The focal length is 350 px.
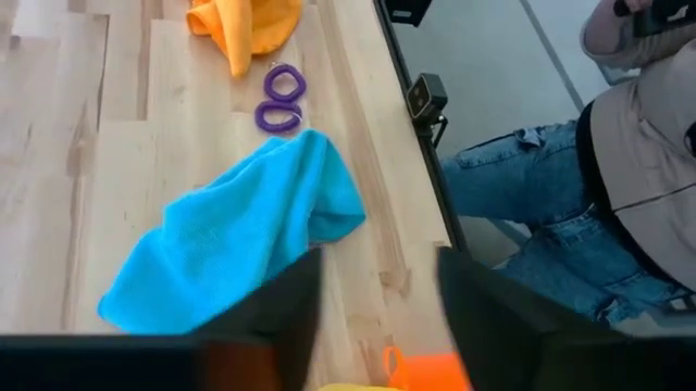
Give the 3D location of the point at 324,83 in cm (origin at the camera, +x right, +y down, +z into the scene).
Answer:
(-3.5, -15.3, 46.5)

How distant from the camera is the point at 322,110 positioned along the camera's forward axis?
17.49 inches

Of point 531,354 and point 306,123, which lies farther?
point 306,123

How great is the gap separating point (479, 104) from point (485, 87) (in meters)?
0.151

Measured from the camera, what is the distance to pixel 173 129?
1.239 feet

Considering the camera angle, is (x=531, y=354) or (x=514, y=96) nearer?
(x=531, y=354)

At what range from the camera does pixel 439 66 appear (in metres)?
1.877

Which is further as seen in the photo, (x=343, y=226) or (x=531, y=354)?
(x=343, y=226)

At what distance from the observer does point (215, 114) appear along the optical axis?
40.0 cm

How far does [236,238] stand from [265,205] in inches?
1.51

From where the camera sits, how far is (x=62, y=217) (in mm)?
312

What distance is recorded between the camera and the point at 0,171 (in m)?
0.314

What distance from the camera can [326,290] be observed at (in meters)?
0.348

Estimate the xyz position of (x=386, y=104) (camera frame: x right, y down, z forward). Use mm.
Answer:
(48, -128, 478)

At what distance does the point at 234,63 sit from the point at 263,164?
0.157 m

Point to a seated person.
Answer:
(522, 196)

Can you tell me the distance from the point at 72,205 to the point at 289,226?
0.199 metres

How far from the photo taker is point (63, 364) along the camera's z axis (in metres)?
0.036
